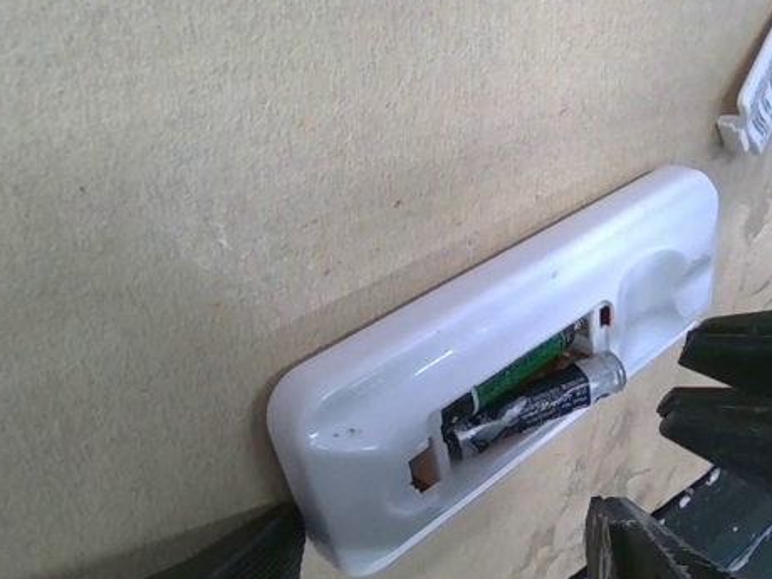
The photo places the remote control at <474, 292> at a depth of 0.144 m.
